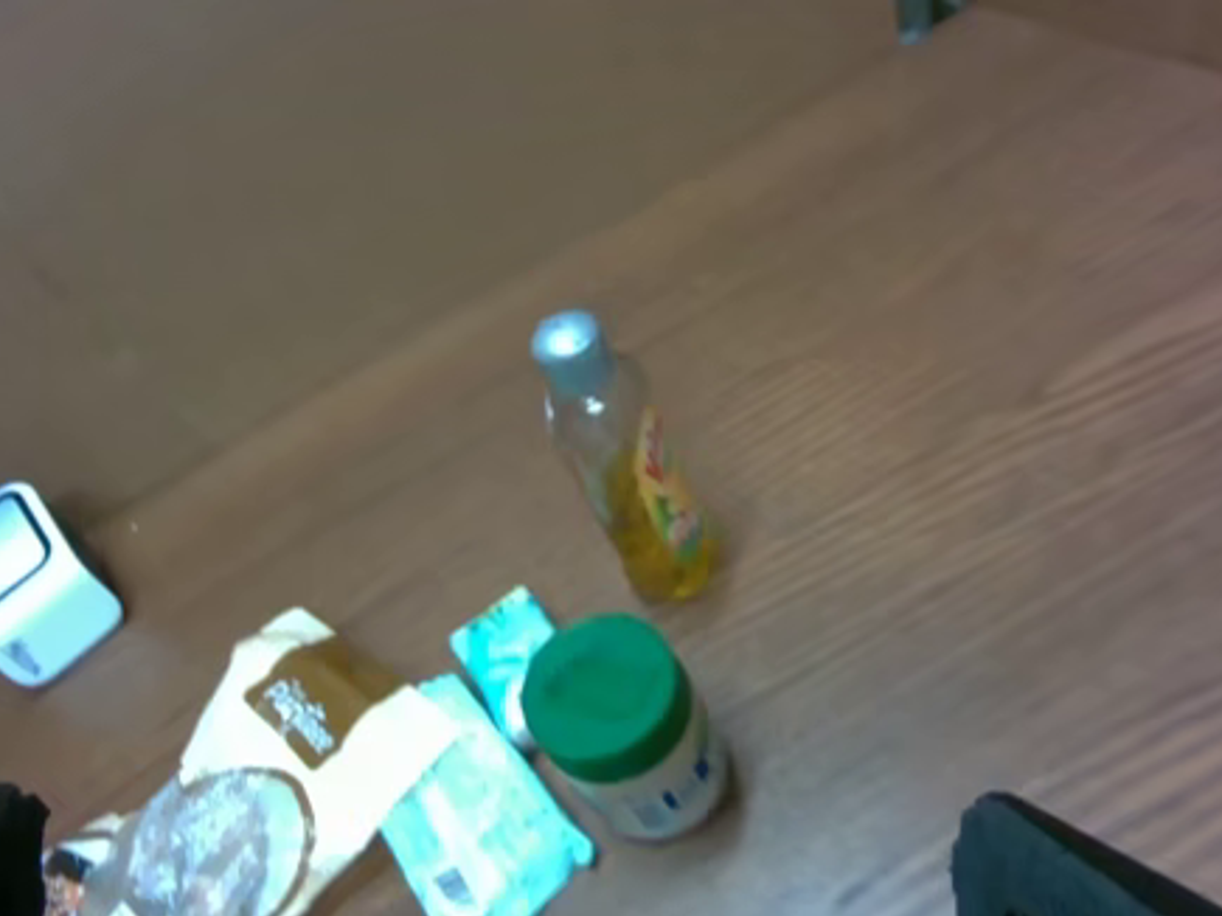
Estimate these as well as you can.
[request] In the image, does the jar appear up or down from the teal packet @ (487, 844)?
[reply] Up
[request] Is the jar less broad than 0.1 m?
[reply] Yes
